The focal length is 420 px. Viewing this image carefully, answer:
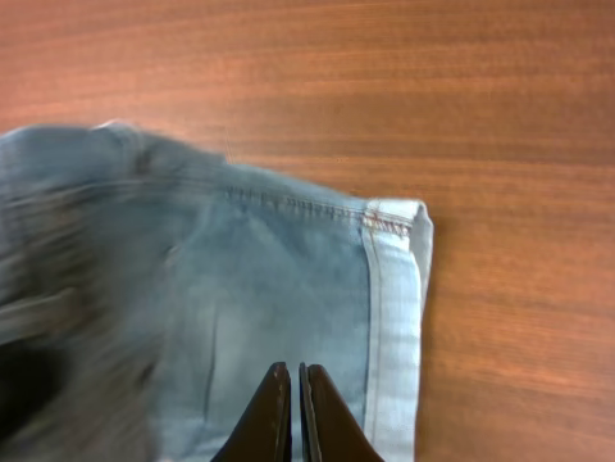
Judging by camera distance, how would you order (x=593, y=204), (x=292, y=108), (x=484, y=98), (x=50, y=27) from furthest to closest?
(x=50, y=27)
(x=292, y=108)
(x=484, y=98)
(x=593, y=204)

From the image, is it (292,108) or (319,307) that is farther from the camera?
(292,108)

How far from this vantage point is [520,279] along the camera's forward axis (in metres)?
0.280

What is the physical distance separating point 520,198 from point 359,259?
4.72 inches

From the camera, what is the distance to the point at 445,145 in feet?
1.010

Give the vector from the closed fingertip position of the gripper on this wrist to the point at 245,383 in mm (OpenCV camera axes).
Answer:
(-46, 81, 222)

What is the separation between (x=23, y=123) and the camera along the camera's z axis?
418 mm

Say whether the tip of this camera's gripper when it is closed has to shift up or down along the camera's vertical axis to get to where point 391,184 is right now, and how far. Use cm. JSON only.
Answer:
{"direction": "up", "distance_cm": 7.0}

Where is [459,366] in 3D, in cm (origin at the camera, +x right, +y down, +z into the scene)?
(10.2, 9.1, 28.1)

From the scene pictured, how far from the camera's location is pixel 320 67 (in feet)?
1.129

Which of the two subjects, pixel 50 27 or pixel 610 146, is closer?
pixel 610 146

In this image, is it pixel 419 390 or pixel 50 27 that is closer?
pixel 419 390

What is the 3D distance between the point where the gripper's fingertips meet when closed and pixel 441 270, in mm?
221

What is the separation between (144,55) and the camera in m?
0.393

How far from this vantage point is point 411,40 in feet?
1.075

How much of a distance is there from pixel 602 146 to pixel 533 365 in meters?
0.154

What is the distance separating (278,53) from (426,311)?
9.59 inches

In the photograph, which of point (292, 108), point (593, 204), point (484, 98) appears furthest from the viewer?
point (292, 108)

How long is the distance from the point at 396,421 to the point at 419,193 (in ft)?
0.528

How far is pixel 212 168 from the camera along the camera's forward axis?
0.341 meters

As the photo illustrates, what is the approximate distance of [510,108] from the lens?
300 millimetres

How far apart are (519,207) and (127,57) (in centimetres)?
37.2

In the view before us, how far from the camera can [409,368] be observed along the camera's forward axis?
11.33 inches

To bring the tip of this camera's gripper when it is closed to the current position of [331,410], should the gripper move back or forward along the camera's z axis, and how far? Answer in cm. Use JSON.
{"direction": "back", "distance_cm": 2.6}

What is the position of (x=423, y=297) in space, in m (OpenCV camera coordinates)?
(0.081, 0.046, 0.292)

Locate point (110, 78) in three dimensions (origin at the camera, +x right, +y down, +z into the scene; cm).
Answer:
(-19.1, -14.7, 39.9)

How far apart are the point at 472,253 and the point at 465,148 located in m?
0.077
